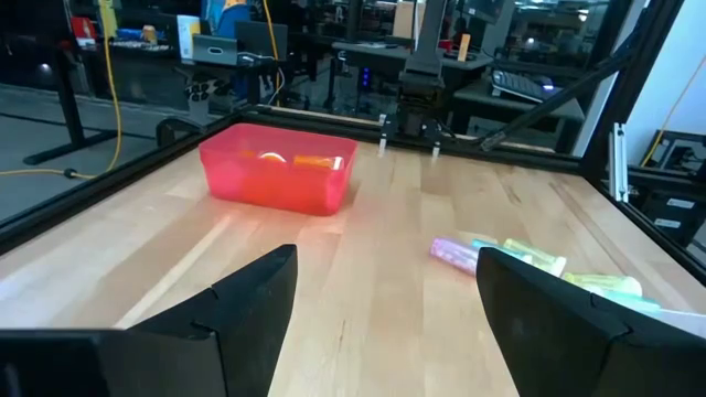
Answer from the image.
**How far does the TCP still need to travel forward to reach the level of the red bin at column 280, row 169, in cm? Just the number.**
30.4

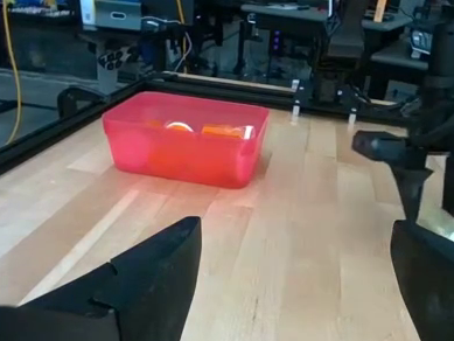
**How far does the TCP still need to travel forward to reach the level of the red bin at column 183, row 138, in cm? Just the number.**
30.6

